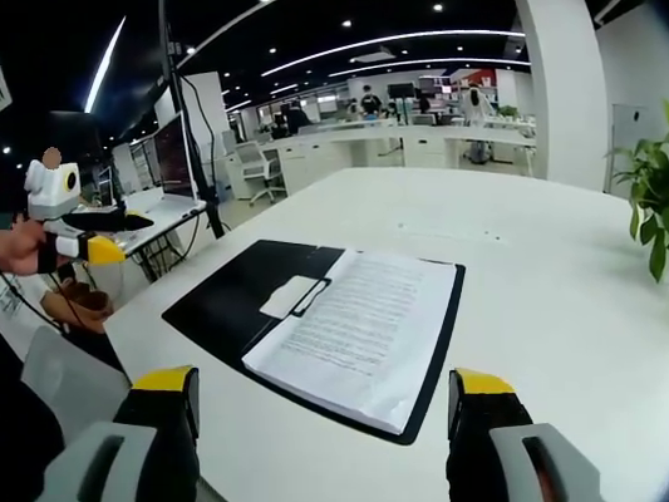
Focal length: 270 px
distance from the spot at pixel [116, 373] to the spot at pixel [373, 102] (feet) = 20.0
depth to the spot at pixel [239, 104] (feet) = 16.6
viewer distance to the spot at pixel [116, 373] (feet) = 0.9
depth order the spot at pixel [431, 104] vs the spot at pixel [454, 447] - farther = spot at pixel [431, 104]
the spot at pixel [373, 102] vs the spot at pixel [318, 143] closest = spot at pixel [318, 143]
sensor-to-spot at pixel [519, 335] distance (feet) = 0.9
straight-line distance the spot at pixel [318, 143] to the spot at pixel [519, 335] (feet) = 9.0
